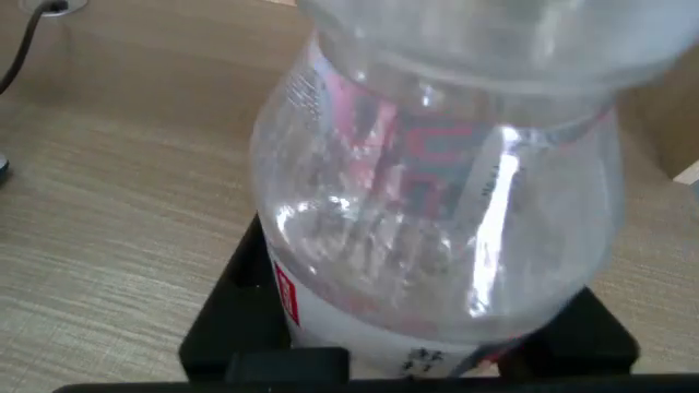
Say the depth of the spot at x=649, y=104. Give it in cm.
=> 30.9 cm
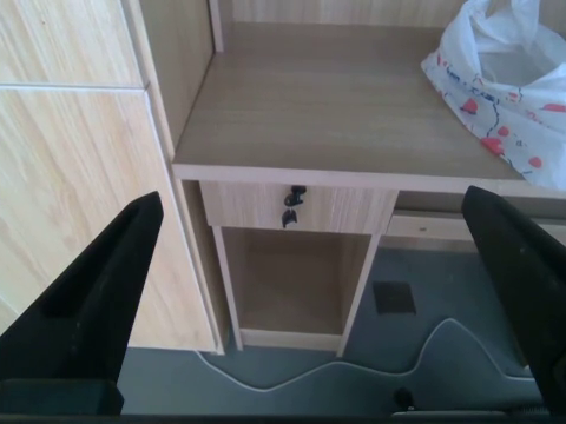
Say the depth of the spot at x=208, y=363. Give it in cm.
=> 96.1 cm
